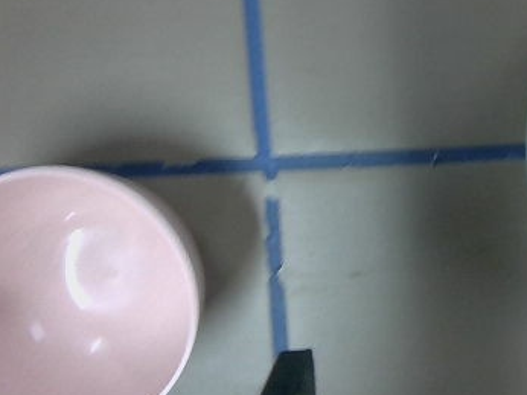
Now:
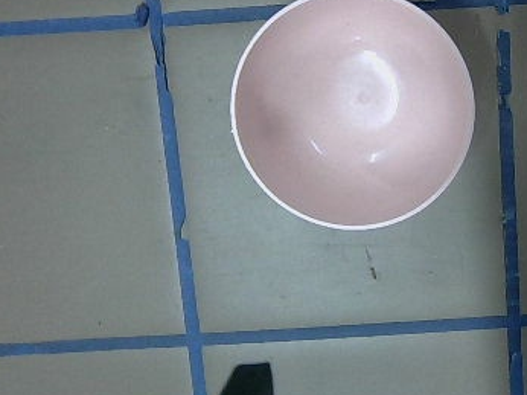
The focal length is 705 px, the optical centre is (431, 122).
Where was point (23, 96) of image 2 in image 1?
out of view
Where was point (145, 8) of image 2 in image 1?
out of view
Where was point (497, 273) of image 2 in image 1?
out of view
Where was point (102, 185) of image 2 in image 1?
out of view
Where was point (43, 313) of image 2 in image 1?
out of view
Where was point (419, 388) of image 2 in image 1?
out of view
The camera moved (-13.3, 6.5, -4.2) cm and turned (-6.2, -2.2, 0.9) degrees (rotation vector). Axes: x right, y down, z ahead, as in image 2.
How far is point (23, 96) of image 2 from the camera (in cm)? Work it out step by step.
In image 1: out of view, so can't triangulate
Depth by eye ~ 49.4 cm
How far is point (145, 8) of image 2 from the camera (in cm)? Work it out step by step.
In image 1: out of view, so can't triangulate
Depth by eye ~ 48.4 cm
